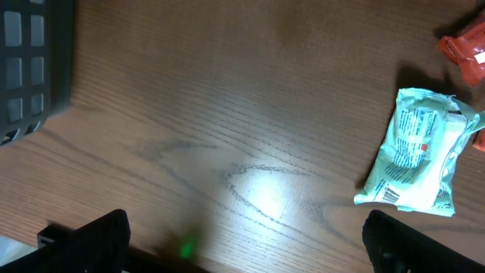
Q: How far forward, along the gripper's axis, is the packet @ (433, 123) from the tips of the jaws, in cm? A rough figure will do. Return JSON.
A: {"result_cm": 11}
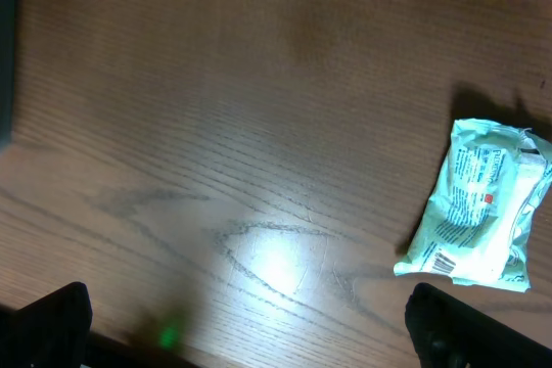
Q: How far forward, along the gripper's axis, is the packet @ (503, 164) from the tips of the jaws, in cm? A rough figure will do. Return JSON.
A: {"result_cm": 11}
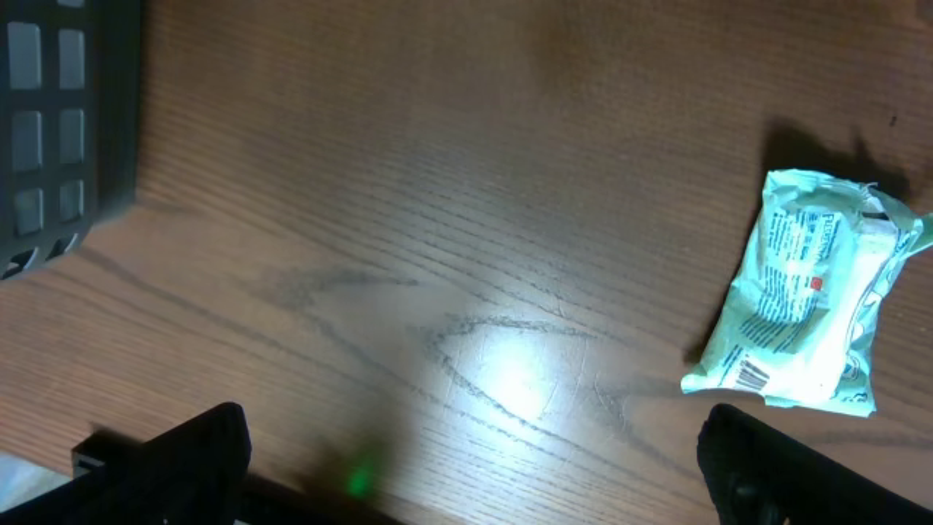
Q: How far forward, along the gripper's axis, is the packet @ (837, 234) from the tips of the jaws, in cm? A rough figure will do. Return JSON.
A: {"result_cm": 11}
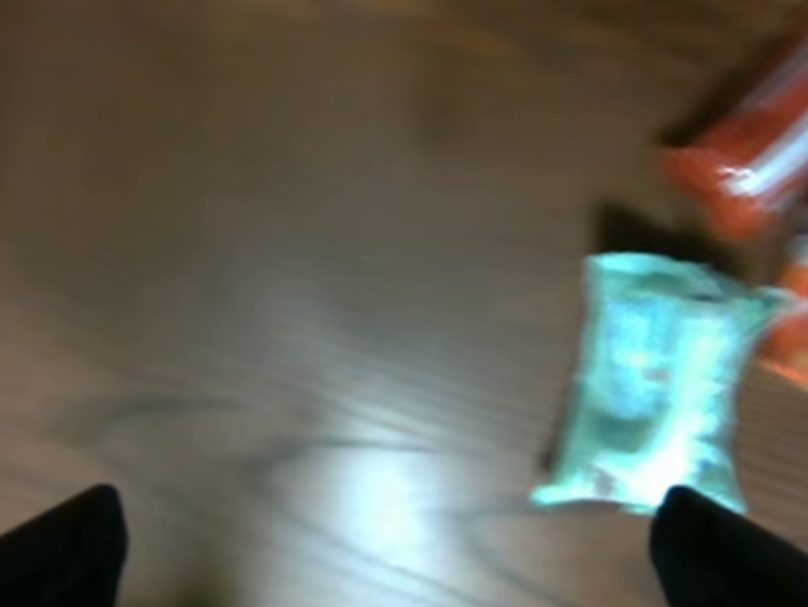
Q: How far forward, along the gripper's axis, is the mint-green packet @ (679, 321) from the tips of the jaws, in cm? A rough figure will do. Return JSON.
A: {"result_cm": 12}
